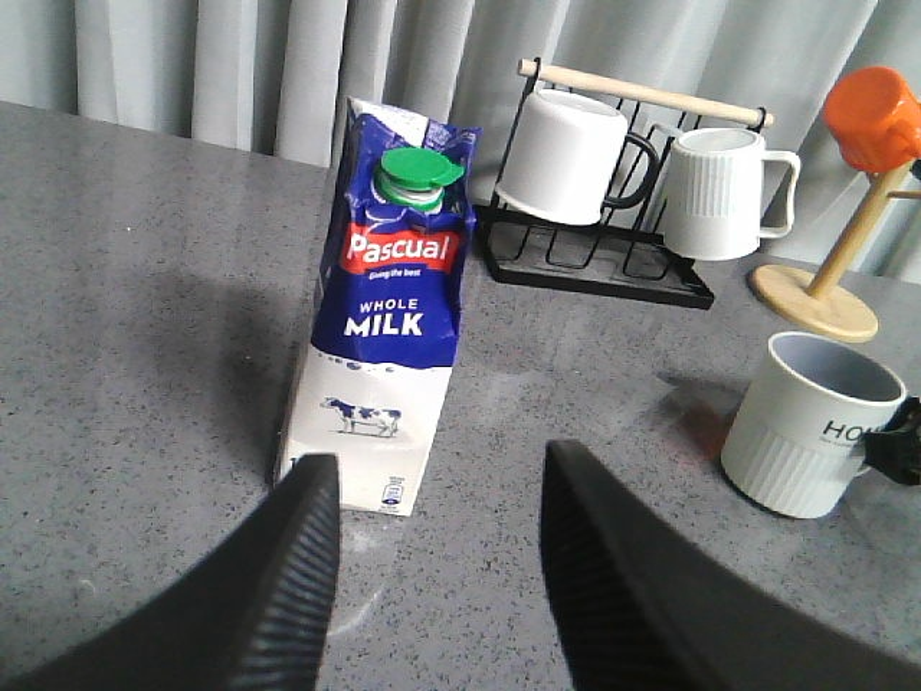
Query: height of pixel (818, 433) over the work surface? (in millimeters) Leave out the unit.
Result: 79
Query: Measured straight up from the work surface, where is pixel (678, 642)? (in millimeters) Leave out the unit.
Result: 246
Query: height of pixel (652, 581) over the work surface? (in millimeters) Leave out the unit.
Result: 242
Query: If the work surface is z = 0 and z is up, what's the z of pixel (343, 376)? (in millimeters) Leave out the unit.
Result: 96
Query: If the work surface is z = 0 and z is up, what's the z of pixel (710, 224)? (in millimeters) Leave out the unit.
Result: 93
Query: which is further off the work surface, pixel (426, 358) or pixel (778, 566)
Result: pixel (426, 358)
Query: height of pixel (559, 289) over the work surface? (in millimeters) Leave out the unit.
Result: 0
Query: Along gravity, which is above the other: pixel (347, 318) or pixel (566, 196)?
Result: pixel (347, 318)
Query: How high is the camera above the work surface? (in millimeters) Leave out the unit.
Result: 300
